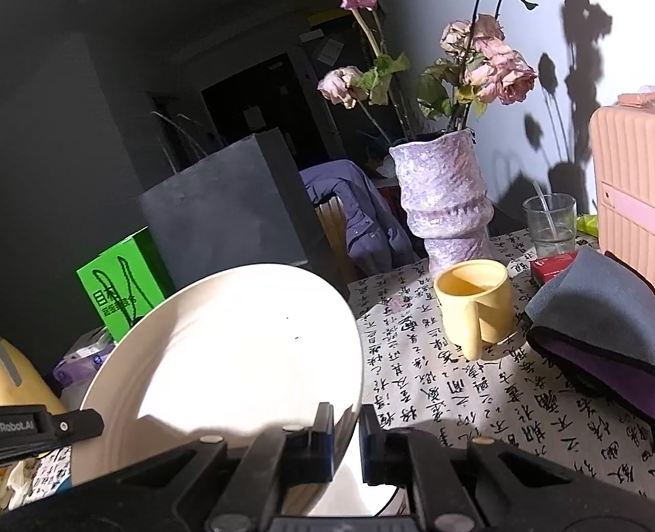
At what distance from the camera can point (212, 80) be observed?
4.181 metres

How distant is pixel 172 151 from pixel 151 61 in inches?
46.68

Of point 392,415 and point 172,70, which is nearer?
point 392,415

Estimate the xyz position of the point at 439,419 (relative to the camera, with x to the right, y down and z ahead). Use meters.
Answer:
(0.117, 0.159, 0.363)

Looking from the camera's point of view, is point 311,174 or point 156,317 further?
point 311,174

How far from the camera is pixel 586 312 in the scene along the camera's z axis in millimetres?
330

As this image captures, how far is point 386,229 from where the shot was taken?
1.290m

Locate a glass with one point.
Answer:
[551, 224]

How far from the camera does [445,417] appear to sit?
36.2 cm

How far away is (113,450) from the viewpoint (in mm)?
186

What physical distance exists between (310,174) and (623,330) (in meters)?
1.136

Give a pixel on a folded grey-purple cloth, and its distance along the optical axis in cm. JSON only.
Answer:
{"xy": [604, 322], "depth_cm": 30.4}

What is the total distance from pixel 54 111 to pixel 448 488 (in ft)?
11.851

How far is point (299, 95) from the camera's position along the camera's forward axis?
4410mm

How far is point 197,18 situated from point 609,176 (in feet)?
14.393

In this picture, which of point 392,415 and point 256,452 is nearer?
point 256,452

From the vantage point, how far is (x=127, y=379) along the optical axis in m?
0.221

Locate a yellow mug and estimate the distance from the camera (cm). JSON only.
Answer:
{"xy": [475, 302], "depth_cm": 40.7}

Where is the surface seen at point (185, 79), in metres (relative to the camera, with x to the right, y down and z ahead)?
(-1.760, -2.380, 4.101)

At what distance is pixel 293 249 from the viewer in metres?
0.558
